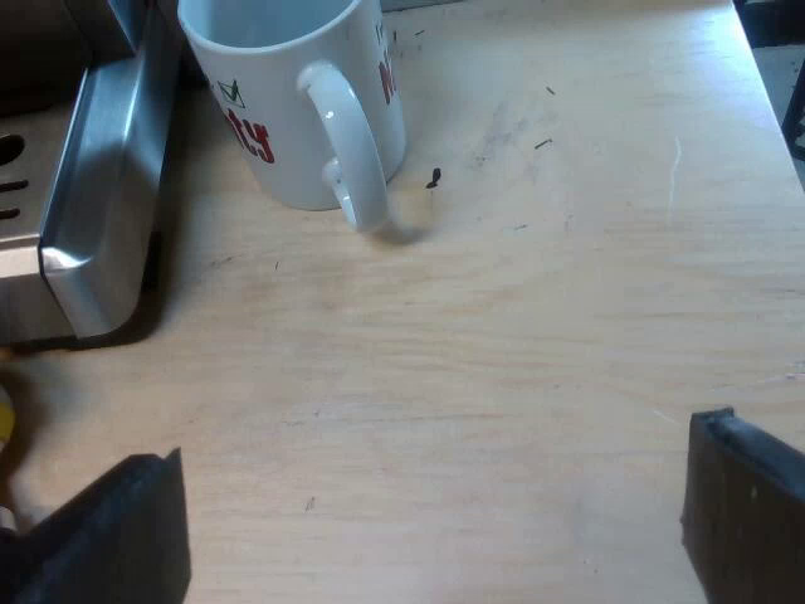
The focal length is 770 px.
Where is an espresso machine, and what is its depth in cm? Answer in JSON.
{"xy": [88, 66], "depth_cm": 36.8}
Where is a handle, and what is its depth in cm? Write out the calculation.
Position in the image: (354, 173)
Opposite edges: (321, 62), (369, 230)
Size in the image = √((369 − 321)² + (230 − 62)²) = 175 px
Physical size ≈ 7.1 cm
Distance = focal length × physical size ÷ size in the image = 770 × 7.1 ÷ 175 = 31.2 cm
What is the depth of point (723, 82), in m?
0.38
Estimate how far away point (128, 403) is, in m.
0.33
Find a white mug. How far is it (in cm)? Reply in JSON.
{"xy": [299, 76], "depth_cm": 29.9}
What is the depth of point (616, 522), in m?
0.27
